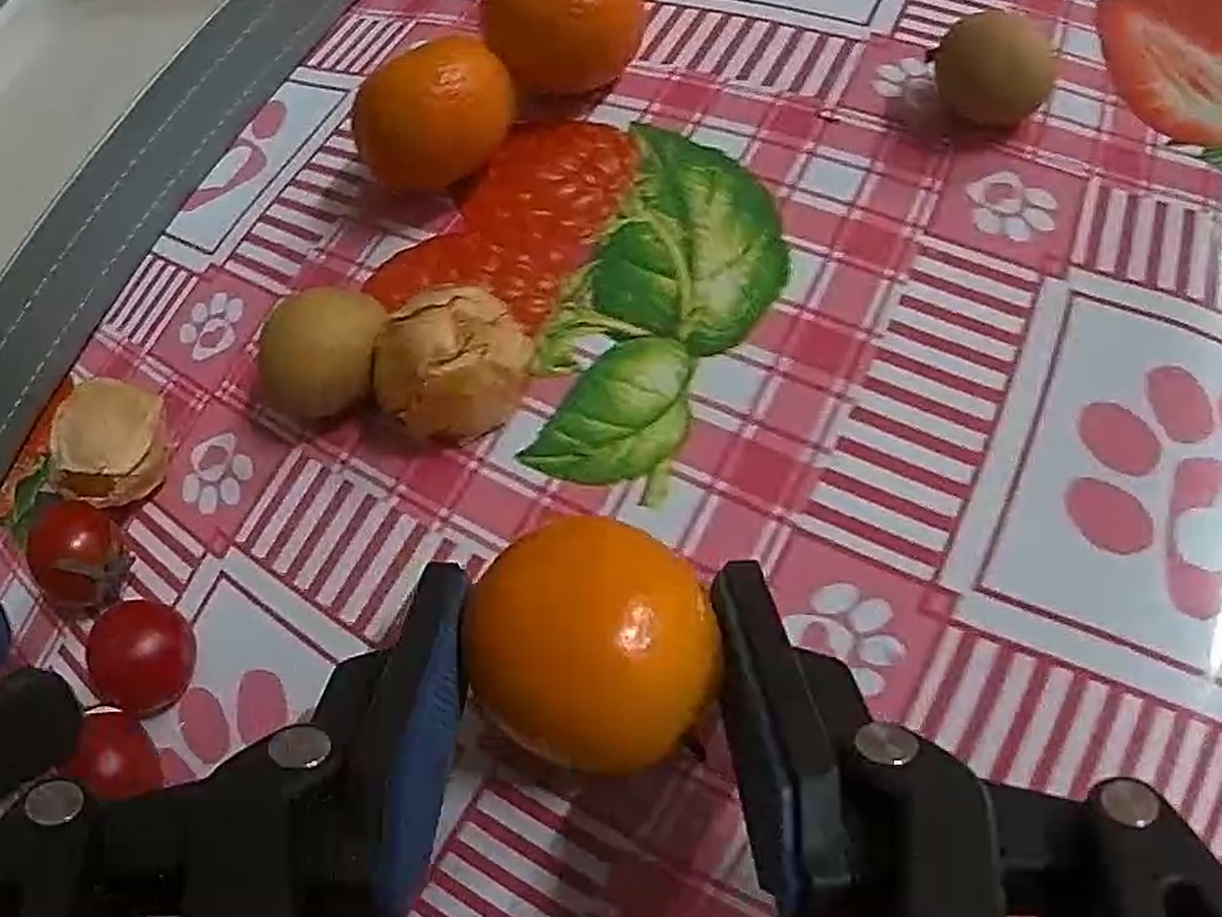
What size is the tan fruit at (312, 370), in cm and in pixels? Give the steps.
Actual span ≈ 2.6 cm
Edge pixels: (302, 419), (332, 287)
Apparent span = sqrt((332 - 302)^2 + (419 - 287)^2) = 135 px
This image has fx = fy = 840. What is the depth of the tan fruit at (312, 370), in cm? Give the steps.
Distance from the camera = focal length * actual span / apparent span = 840 * 2.6 / 135 = 16.2 cm
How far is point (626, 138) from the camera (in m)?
0.19
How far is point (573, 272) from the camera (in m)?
0.17
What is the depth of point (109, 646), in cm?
13.5
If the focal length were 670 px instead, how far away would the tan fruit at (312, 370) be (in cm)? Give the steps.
Distance from the camera = focal length * actual span / apparent span = 670 * 2.6 / 135 = 12.9 cm
